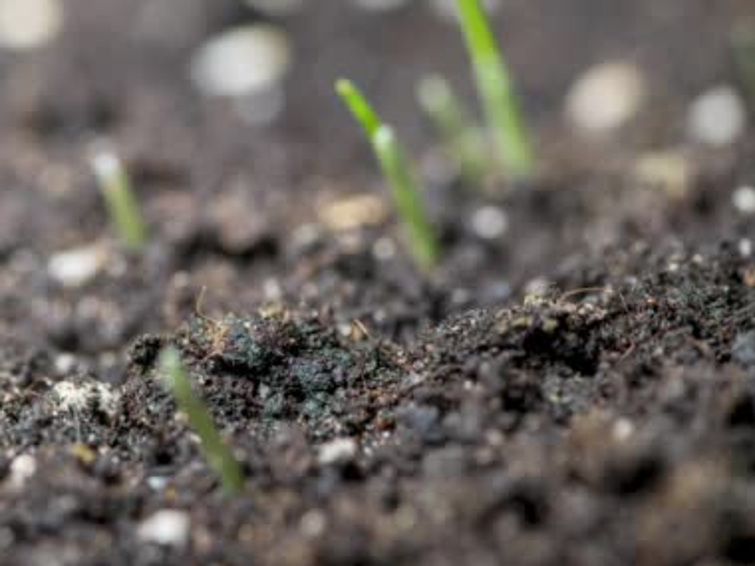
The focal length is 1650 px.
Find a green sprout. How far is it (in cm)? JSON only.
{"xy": [394, 175], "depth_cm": 9.5}
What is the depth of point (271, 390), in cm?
8.3
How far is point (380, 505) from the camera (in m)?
0.075
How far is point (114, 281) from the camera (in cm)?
10.0
